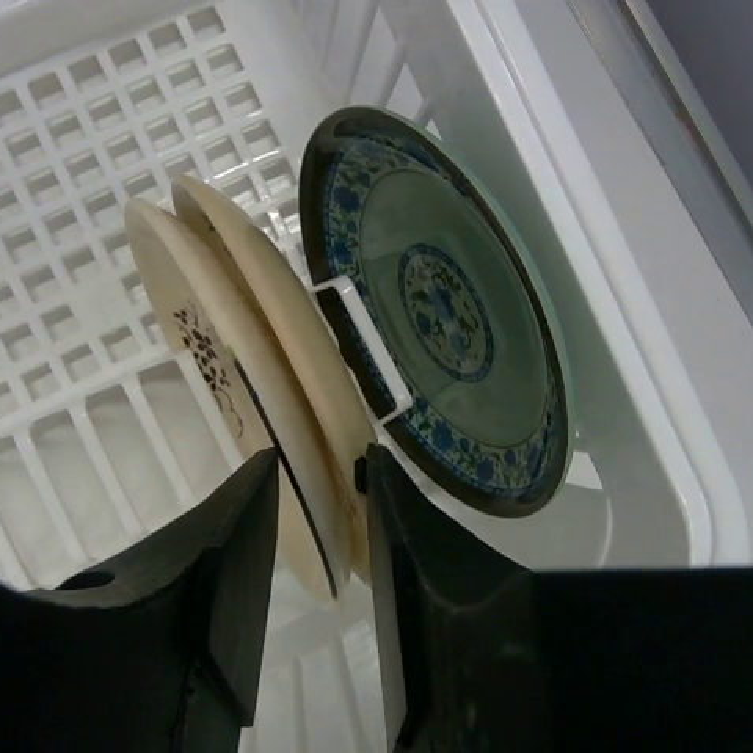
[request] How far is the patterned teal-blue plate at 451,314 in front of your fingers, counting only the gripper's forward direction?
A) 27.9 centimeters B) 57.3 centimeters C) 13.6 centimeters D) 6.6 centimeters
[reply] D
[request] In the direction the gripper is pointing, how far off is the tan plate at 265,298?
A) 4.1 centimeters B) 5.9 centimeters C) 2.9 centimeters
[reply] C
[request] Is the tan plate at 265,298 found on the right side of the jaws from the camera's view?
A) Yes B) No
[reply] B
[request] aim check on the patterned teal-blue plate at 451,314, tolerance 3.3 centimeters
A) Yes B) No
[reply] B
